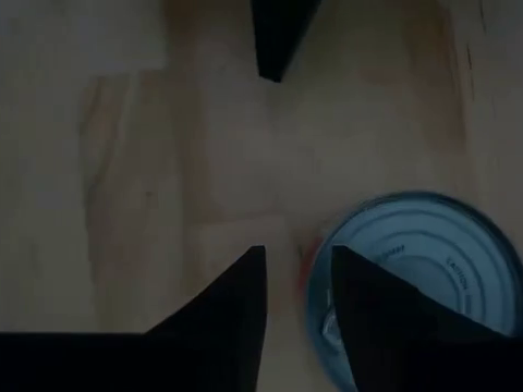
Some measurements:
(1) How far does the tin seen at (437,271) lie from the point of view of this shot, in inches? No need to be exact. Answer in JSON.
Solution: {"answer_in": 5}
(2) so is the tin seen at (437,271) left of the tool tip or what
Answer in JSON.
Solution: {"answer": false}
